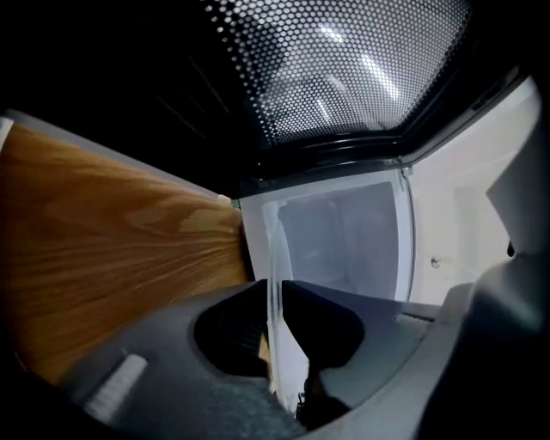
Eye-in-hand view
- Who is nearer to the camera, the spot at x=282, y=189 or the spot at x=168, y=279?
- The spot at x=168, y=279 is in front.
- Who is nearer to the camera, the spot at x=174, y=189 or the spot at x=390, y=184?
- The spot at x=174, y=189 is in front.
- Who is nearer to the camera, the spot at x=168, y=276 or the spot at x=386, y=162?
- The spot at x=168, y=276 is in front.
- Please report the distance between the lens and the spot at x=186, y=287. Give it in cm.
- 8.6 centimeters or so.
